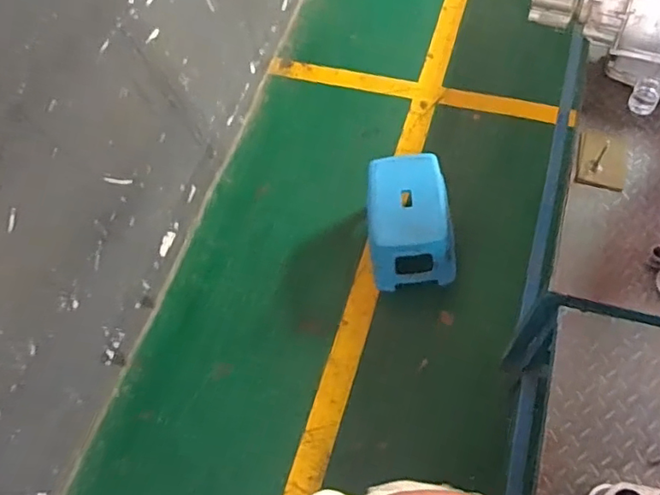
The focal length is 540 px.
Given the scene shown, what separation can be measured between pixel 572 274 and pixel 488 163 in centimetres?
97.9

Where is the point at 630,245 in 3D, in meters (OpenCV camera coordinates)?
(0.639, -0.003, 1.065)

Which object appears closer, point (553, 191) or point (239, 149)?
point (553, 191)

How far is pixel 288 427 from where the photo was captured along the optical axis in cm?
194.4

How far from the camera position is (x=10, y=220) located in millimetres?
1332

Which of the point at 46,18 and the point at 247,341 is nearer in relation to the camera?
the point at 46,18

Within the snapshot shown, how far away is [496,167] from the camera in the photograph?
194.3cm

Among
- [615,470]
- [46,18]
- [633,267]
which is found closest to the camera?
[615,470]

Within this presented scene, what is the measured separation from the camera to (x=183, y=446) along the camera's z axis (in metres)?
1.804

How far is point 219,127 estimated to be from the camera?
207.0cm

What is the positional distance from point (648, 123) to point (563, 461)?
2.640ft

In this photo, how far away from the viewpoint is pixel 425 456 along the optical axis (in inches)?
64.10

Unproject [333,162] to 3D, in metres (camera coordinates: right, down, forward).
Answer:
(0.024, -0.321, 2.042)

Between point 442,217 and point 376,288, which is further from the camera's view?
point 376,288

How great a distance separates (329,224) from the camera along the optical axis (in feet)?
6.393

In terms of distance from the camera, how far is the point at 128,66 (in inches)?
60.52

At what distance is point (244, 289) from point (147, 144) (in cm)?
56.6

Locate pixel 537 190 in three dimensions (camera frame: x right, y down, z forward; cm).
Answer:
(74.2, -20.4, 182.8)

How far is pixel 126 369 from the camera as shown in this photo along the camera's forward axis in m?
1.866

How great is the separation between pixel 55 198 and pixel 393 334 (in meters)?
1.011

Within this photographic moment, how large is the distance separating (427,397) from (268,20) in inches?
64.24

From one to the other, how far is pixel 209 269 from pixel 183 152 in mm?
414

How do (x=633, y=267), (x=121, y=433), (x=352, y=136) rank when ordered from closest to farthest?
(x=633, y=267), (x=121, y=433), (x=352, y=136)
